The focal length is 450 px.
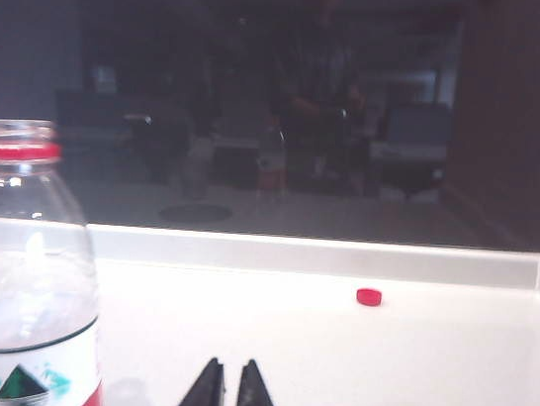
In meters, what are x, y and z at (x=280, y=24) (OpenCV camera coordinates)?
(0.015, -0.250, 0.631)

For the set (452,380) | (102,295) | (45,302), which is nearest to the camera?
(45,302)

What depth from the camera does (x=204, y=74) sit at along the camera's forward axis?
0.65m

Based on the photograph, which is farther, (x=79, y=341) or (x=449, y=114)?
(x=449, y=114)

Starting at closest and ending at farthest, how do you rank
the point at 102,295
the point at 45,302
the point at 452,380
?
1. the point at 45,302
2. the point at 452,380
3. the point at 102,295

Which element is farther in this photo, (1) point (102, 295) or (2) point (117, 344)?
(1) point (102, 295)

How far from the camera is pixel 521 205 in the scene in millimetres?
672

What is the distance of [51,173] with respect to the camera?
0.22 m

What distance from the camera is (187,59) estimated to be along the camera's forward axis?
0.65 meters

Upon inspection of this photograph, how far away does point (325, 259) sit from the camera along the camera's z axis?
0.68m

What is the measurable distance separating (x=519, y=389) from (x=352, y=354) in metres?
0.15

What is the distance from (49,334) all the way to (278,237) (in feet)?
1.64

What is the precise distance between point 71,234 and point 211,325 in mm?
322

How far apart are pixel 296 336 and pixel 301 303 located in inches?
3.54

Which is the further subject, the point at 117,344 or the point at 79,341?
the point at 117,344

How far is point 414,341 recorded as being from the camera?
1.631 feet

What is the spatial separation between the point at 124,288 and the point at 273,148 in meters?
0.29

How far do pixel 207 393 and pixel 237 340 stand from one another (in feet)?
1.36

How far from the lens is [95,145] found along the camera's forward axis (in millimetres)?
684

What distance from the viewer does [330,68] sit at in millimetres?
640

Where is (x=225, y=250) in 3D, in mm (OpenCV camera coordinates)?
(-69, 72, 687)

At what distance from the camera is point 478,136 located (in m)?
0.65

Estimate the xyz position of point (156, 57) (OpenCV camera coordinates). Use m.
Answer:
(-0.162, -0.208, 0.651)
